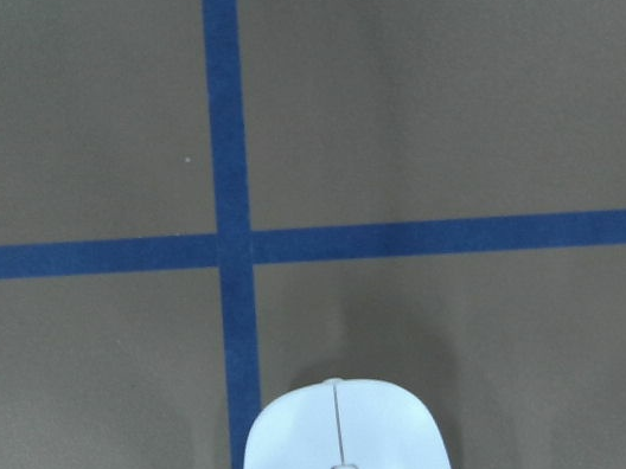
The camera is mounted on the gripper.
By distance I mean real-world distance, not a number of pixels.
distance from the spot at pixel [329, 316] to the spot at pixel [618, 120] is roughly 101 mm
From where the picture was taken, the spot at pixel [562, 338] is about 158 mm away.
The spot at pixel [294, 265] has a depth from the camera of 162 mm.
